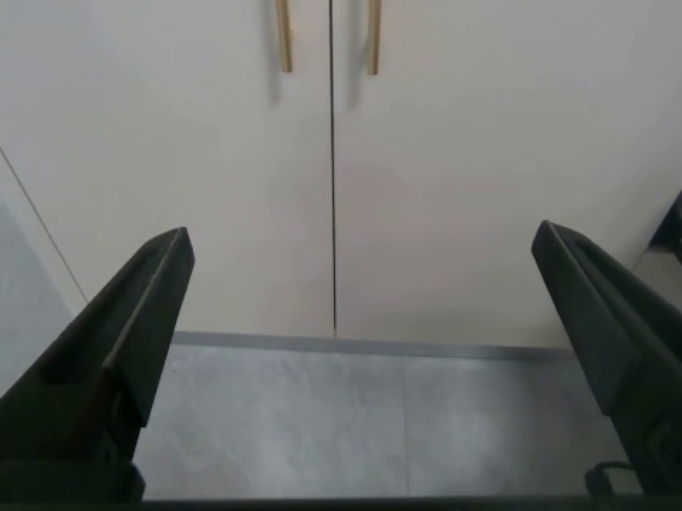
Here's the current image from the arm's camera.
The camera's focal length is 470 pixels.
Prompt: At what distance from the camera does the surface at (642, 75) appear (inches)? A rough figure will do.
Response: 17in

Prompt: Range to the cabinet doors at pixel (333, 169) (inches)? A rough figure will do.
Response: 21in

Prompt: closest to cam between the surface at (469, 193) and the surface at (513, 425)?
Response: The surface at (469, 193)

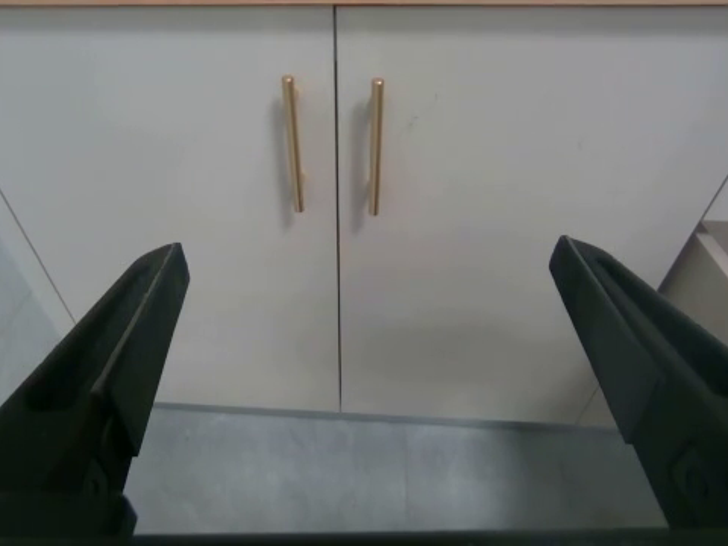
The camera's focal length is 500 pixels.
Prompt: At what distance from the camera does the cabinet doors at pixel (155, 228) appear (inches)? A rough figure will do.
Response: 22in

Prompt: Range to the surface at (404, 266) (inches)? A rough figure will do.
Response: 24in

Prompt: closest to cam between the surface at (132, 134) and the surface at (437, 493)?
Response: The surface at (132, 134)

